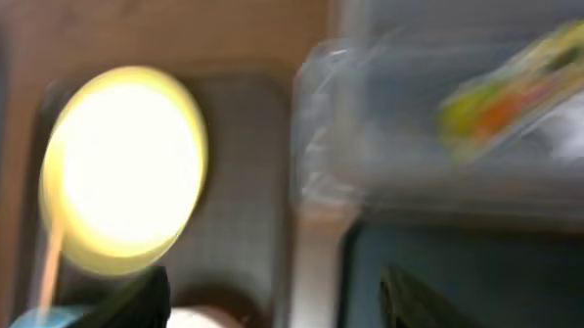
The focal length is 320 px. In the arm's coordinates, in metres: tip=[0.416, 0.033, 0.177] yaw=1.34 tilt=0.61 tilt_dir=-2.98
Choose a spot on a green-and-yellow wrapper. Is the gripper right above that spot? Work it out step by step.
Green-and-yellow wrapper: at (510, 93)
Spot straight below the gripper: (324, 243)
Offset right in the image ≈ 0.138 m
Offset up in the image ≈ 0.112 m
Image right, in the arm's axes = (cos(yaw), sin(yaw)) = (cos(1.34), sin(1.34)) = (0.229, 0.973)
Image up, in the arm's axes = (-sin(yaw), cos(yaw)) = (-0.973, 0.229)
Move = offset right * image right + offset up * image up = 0.138 * (0.229, 0.973) + 0.112 * (-0.973, 0.229) = (-0.077, 0.160) m
Target = tip + move = (0.416, 0.033) + (-0.077, 0.160) = (0.339, 0.193) m
Length of the move = sqrt((-0.077)^2 + 0.160^2) = 0.178 m
Lined up (within 0.02 m)? 0.178 >= 0.02, so no
